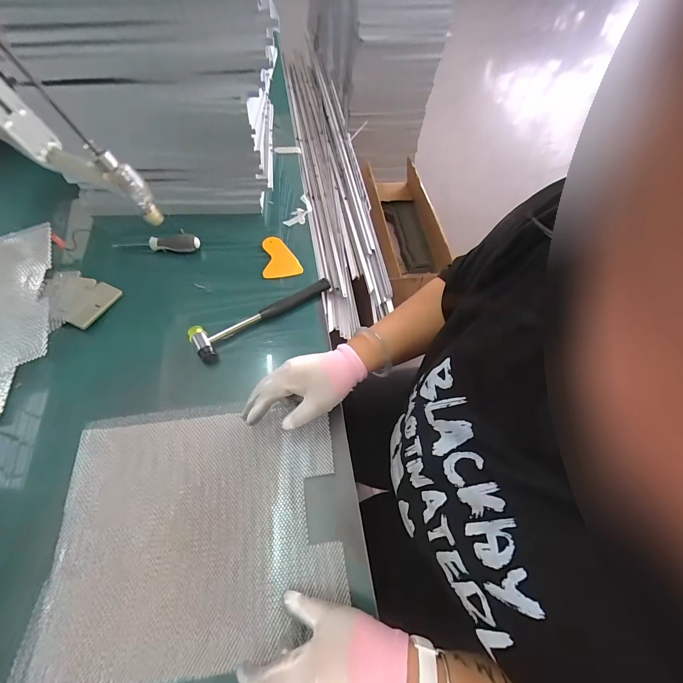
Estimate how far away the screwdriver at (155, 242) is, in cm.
60.9
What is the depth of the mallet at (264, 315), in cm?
55.0
